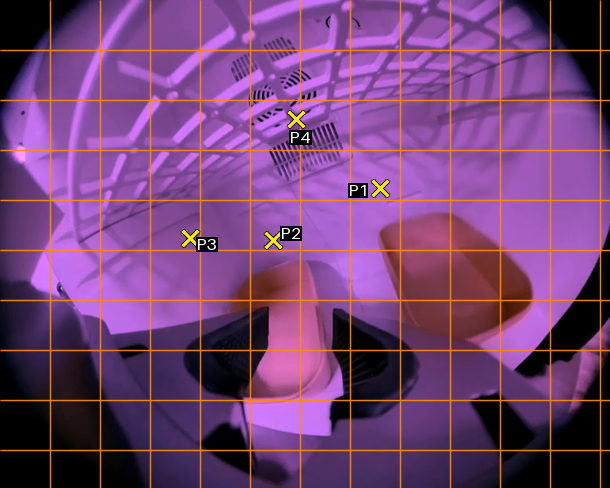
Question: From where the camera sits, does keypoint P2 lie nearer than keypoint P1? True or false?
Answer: false

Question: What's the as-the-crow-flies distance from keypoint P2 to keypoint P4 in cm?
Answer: The distance is about 16 centimeters.

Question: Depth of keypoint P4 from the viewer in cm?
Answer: Approximately 12 centimeters.

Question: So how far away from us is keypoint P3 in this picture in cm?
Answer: Roughly 16 centimeters.

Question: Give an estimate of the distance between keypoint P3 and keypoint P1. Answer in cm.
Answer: Somewhere around 26 centimeters.

